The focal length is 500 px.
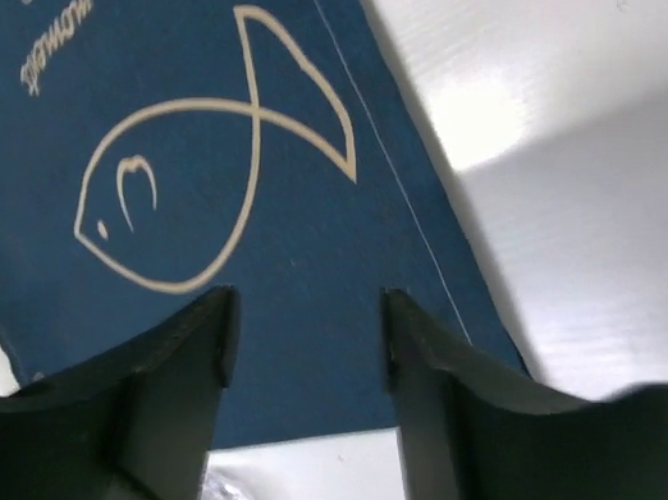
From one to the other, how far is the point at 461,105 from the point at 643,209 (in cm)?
7.6

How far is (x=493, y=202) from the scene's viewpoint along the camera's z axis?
20.3 centimetres

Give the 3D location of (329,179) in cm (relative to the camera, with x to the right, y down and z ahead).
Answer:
(-0.2, -3.3, 23.5)

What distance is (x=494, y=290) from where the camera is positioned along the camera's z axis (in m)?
0.21

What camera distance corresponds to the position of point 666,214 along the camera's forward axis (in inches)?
6.86

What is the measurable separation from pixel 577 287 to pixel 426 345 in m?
0.12

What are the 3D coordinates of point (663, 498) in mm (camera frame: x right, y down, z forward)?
(22, 17, 34)

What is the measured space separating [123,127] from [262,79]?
111mm

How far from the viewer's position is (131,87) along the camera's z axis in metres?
0.29

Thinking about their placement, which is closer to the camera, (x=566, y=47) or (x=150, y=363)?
(x=150, y=363)

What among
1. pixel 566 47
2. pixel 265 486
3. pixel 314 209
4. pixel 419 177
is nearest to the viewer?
pixel 566 47

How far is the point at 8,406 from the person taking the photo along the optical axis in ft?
0.21

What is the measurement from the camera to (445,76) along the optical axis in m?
0.20

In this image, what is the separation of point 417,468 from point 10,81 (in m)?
0.38

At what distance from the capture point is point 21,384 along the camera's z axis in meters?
0.47

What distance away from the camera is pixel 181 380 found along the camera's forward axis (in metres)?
0.11

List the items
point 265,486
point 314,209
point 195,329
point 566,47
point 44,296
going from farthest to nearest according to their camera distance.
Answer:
point 44,296, point 265,486, point 314,209, point 566,47, point 195,329

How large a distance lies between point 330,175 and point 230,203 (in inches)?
2.61

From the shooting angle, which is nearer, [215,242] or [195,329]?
[195,329]

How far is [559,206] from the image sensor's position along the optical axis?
7.51 inches

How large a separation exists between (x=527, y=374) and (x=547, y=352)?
1.4 cm

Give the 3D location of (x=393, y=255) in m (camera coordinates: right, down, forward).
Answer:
(0.027, 0.002, 0.229)

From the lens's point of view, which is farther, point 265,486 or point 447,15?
point 265,486
